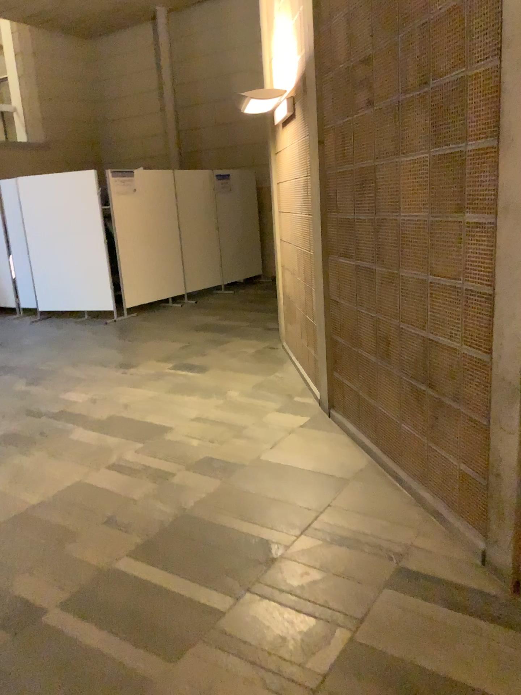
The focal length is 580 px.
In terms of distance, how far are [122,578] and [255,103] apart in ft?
11.6

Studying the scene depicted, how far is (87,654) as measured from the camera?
6.40 feet

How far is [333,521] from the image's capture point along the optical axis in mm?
2639

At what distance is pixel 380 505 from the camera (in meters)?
2.74

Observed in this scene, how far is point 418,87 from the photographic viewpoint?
91.3 inches

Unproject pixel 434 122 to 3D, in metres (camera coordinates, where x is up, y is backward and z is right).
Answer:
(0.85, -2.24, 0.68)

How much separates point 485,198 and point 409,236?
56 centimetres

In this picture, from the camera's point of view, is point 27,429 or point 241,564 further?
point 27,429

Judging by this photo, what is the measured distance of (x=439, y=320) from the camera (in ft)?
7.85

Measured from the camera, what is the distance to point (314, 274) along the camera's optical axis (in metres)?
3.95

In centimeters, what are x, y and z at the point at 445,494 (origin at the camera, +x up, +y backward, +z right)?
(-68, -254, 82)

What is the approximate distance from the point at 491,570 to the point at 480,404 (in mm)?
629

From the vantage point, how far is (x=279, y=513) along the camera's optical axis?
2.74 metres

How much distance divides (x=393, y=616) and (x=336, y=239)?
207cm

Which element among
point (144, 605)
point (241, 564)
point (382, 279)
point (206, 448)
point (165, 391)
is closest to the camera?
point (144, 605)

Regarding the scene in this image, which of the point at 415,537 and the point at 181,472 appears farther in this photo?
the point at 181,472

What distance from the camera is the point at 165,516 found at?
2.79 m

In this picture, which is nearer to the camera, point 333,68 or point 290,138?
point 333,68

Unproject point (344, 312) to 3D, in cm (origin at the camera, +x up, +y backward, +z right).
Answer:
(16, -342, 51)

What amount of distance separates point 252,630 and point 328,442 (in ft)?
5.23

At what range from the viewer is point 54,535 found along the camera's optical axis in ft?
8.87

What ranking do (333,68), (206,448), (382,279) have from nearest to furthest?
(382,279) → (333,68) → (206,448)

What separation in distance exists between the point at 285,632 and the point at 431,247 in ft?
5.16
